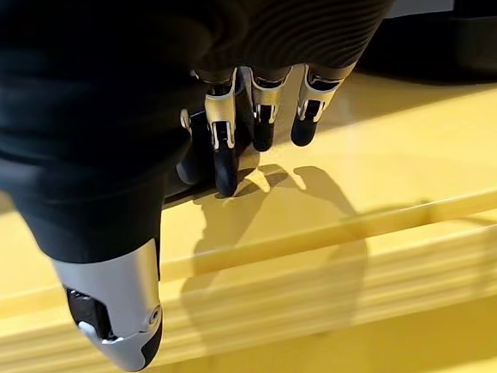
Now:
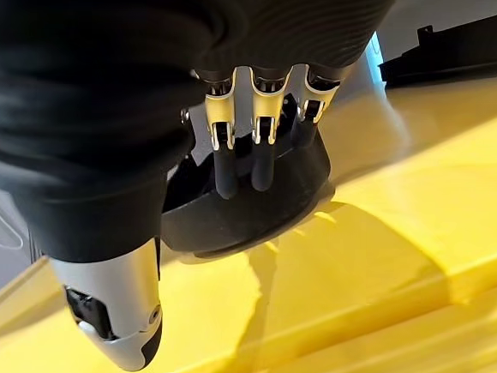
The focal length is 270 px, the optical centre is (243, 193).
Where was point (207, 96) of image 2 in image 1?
on the gripper
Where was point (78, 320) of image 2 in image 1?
on the gripper
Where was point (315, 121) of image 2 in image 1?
on the gripper
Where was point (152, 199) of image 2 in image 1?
on the gripper
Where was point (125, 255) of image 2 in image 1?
on the gripper
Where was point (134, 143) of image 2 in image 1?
on the gripper
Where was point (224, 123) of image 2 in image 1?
on the gripper
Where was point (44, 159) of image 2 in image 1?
on the gripper
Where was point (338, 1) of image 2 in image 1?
on the gripper
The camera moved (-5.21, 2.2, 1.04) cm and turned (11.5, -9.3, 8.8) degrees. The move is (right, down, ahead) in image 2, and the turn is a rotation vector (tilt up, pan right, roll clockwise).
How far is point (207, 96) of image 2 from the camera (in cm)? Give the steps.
Match in image 1: it moves with the camera, so can't triangulate
Depth ≈ 13.7 cm
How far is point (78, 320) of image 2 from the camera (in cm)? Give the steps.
Match in image 1: it moves with the camera, so can't triangulate
Depth ≈ 7.5 cm
